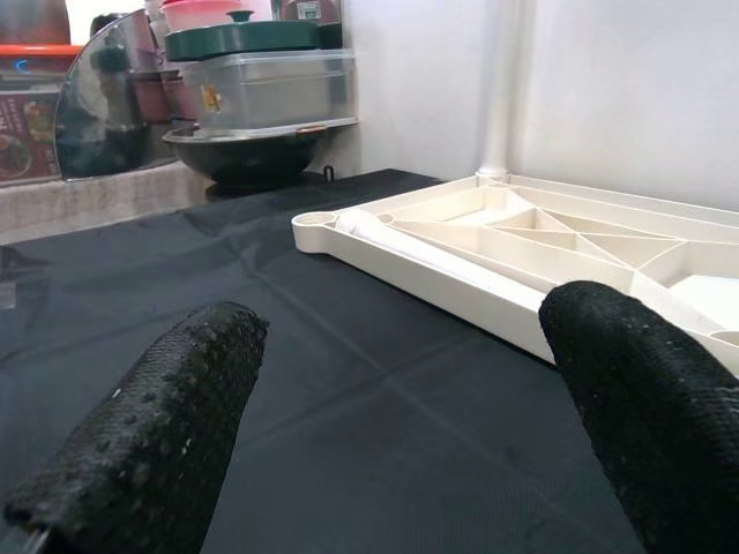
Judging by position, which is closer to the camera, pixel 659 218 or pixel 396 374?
pixel 396 374

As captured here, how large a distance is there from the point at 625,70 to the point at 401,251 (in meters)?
0.402

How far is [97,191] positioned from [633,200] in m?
1.087

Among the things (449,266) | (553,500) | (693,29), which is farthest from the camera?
(693,29)

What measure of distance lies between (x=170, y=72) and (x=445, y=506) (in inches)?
48.48

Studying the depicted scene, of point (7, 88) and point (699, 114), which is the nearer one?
point (699, 114)

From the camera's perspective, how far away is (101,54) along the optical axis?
1050 millimetres

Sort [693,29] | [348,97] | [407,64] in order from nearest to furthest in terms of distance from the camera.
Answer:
[693,29]
[407,64]
[348,97]

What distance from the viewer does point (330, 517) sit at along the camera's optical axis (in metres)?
0.224

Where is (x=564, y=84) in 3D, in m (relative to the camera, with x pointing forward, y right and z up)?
(0.650, 0.269, 0.265)

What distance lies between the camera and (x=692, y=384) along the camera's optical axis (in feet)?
0.208

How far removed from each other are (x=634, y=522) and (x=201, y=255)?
55.5 centimetres

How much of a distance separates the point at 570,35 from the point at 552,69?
1.87 inches

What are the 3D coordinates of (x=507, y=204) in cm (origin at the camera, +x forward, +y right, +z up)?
(64.2, 18.6, 9.5)

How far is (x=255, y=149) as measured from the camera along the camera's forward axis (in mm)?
917

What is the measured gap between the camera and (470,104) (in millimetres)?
777

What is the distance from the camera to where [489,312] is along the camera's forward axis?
37.2 centimetres

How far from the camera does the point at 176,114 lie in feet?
3.939

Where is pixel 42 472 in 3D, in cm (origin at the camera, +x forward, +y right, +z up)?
(5.4, -3.9, -2.3)

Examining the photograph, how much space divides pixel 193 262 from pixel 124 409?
1.703 feet

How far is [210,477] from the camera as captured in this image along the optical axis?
0.074 m

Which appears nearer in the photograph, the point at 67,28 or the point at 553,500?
the point at 553,500

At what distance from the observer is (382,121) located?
0.953m
